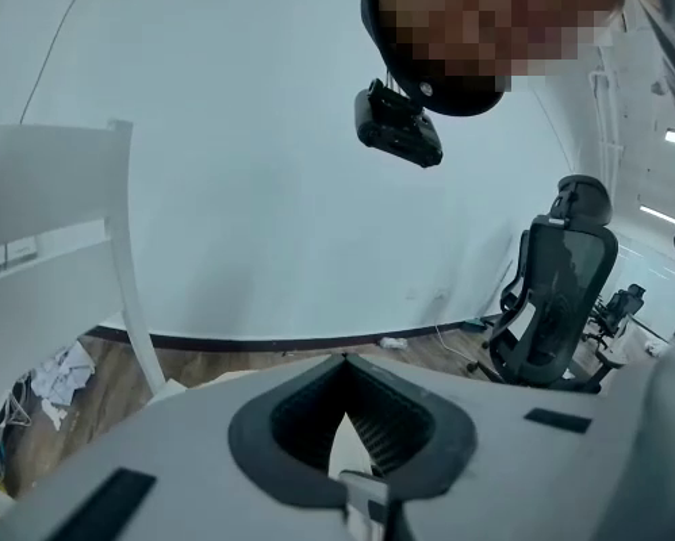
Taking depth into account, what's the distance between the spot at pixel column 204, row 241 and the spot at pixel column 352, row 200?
22.0 inches
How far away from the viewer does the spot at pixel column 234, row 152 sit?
21.4 inches
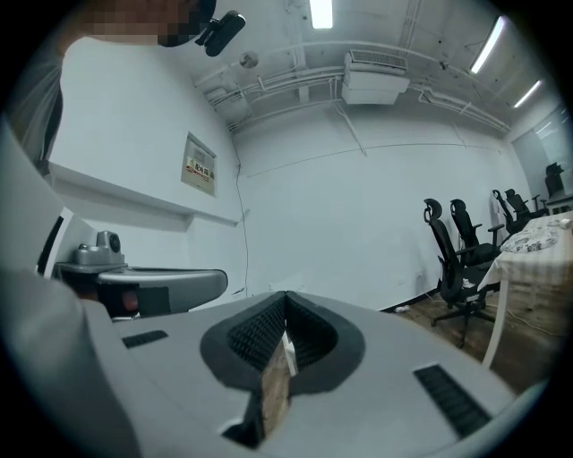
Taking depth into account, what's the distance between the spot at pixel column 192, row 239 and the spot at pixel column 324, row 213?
51.2 inches
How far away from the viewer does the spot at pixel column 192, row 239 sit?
36.9 inches
